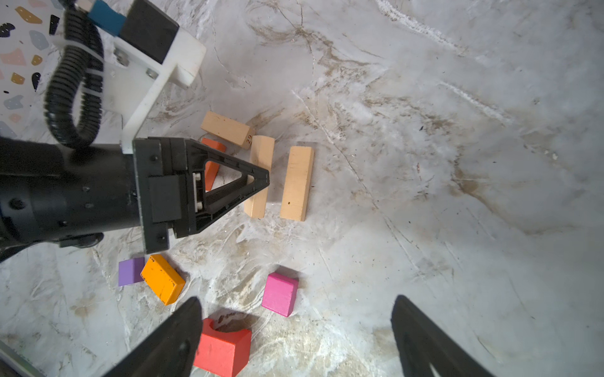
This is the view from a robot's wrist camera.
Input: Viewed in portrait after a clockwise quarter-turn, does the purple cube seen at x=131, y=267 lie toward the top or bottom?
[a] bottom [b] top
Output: b
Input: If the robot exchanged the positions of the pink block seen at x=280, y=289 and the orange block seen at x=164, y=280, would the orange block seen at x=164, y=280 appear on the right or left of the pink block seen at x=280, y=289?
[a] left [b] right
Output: b
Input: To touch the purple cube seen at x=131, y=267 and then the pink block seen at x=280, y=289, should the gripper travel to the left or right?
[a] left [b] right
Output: b
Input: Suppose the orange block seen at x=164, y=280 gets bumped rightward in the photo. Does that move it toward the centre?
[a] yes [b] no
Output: a
